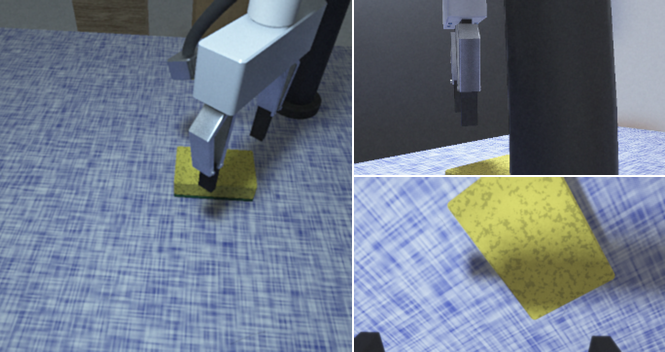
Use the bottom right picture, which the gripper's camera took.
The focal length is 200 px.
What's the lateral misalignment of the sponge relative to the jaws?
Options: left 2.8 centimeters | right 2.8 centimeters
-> right 2.8 centimeters
